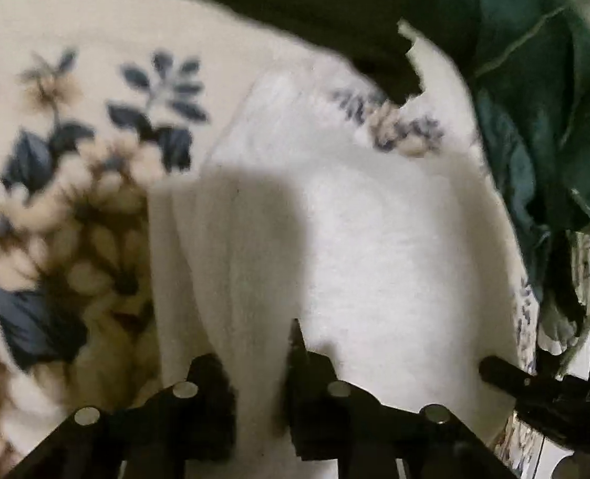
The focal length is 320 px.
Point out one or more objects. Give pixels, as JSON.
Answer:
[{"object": "teal garment", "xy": [545, 96]}]

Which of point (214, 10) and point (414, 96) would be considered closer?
point (214, 10)

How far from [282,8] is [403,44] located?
19.2 centimetres

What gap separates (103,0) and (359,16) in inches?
10.52

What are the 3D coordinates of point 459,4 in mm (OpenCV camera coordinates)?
(274, -367, 352)

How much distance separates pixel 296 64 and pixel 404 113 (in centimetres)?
13.7

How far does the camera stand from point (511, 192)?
416 mm

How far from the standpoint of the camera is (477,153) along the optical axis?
15.74 inches

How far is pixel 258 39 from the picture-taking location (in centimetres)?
20.3

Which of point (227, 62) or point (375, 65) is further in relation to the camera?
point (375, 65)

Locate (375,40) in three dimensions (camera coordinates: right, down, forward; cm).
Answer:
(9.4, -21.7, 29.3)

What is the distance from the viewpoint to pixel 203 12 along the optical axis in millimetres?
178

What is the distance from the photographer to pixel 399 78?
30.9 centimetres

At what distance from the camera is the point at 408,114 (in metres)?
0.302

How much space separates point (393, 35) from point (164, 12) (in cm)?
28.5

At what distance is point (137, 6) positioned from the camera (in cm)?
14.8

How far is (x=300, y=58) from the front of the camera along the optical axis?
22.5 cm

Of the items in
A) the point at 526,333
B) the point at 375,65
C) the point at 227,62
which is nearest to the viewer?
the point at 227,62
